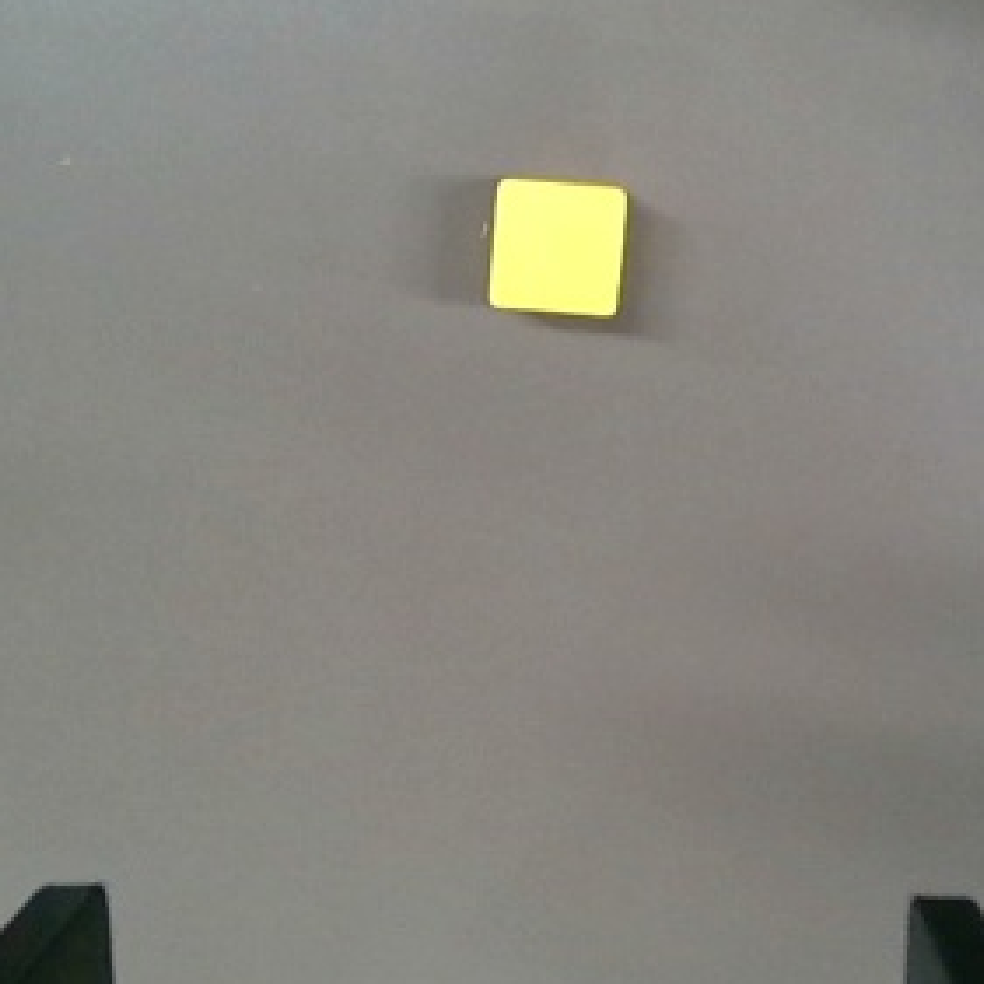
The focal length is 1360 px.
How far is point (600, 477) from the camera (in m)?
0.590
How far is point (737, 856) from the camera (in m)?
0.626
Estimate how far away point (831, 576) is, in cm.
60.2
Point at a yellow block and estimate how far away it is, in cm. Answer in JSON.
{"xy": [558, 229], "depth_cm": 52.2}
